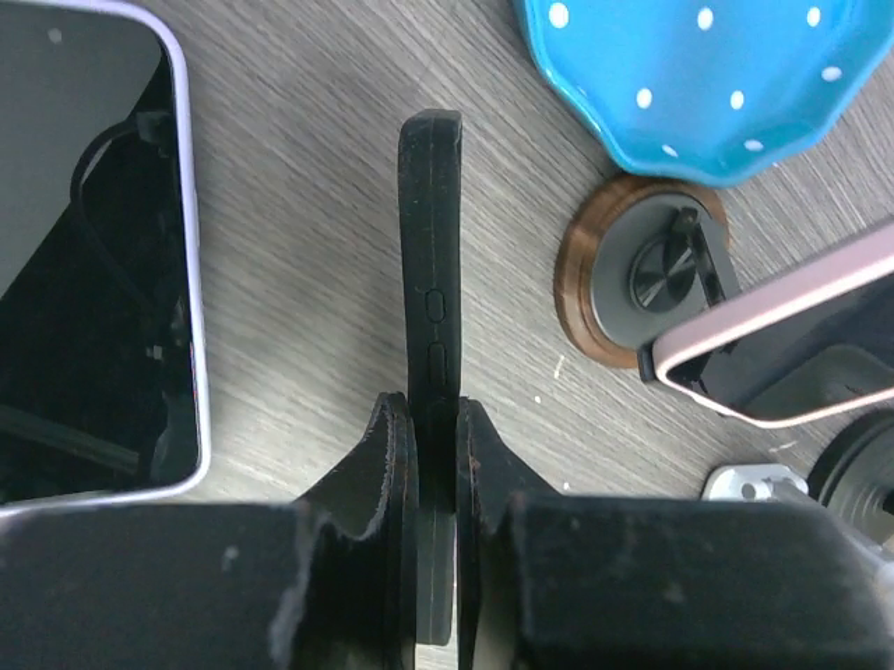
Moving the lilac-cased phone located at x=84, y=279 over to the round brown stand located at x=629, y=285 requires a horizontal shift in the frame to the right.
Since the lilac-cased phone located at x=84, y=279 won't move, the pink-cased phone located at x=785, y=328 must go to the left in the image to meet it.
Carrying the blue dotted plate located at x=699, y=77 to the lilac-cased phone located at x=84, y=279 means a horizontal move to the left in the frame.
